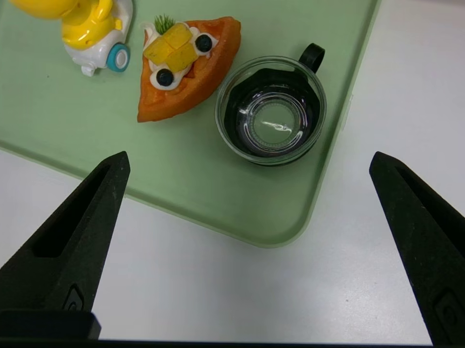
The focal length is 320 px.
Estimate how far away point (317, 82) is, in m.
0.21
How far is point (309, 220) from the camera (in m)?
0.25
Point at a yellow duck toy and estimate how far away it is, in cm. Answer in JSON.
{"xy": [95, 18], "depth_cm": 26.0}
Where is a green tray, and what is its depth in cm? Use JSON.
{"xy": [54, 115], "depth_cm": 32.1}
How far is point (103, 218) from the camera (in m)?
0.10
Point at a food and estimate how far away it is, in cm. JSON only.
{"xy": [190, 47], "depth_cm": 23.4}
